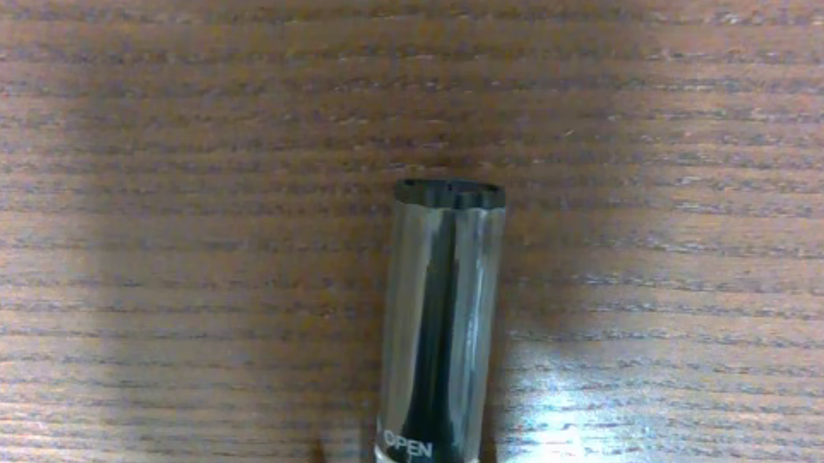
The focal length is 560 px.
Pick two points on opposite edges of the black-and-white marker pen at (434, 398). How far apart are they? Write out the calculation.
Real size ~ 1.5 cm
Edge pixels: (383, 394), (482, 403)
Size in pixels = sqrt((482 - 383)**2 + (403 - 394)**2) = 99 px
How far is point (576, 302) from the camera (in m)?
0.09
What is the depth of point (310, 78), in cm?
7.5
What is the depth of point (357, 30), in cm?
7.3
